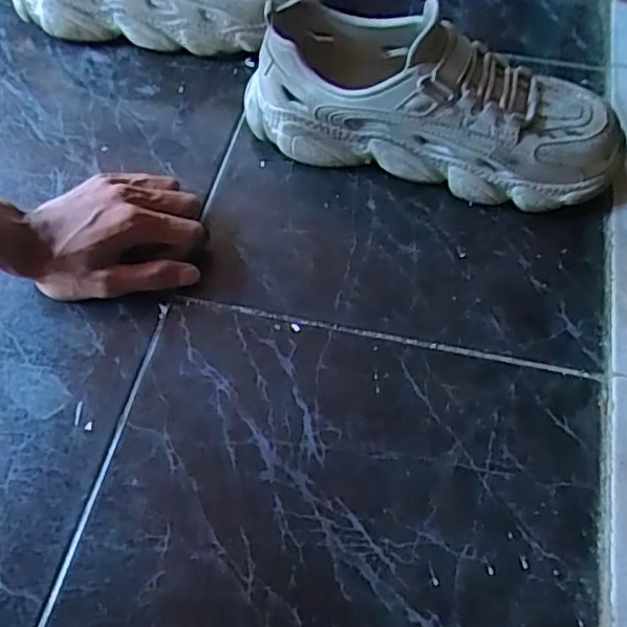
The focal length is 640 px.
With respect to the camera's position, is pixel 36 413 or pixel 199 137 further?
pixel 199 137

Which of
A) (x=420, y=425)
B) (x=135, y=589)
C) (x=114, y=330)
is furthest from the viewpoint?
(x=114, y=330)

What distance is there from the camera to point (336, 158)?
1.660 ft

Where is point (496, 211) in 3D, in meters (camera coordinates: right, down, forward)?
(0.139, -0.078, 0.484)

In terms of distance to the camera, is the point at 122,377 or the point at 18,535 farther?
the point at 122,377

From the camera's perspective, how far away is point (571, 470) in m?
0.388

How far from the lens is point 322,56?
51.1cm

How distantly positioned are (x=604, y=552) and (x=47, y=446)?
0.340 meters

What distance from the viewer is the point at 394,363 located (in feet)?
1.403

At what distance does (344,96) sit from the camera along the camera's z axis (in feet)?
1.486

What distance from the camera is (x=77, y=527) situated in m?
0.385

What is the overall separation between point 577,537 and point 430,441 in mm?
98

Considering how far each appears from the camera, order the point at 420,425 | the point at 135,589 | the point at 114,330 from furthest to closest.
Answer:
the point at 114,330 > the point at 420,425 > the point at 135,589

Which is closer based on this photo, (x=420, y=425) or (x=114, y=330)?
(x=420, y=425)

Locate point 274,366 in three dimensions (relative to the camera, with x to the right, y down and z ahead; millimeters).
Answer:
(-26, 36, 431)

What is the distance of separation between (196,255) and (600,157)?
0.294 meters

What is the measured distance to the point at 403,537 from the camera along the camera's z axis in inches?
14.71

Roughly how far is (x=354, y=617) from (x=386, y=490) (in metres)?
0.072

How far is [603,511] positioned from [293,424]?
19.2 centimetres

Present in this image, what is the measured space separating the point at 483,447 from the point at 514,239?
163 mm

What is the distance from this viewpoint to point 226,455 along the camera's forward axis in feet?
1.321

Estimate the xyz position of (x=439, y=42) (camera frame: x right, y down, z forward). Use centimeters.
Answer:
(8.4, -18.0, 42.2)

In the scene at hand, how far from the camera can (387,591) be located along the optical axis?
0.361 metres
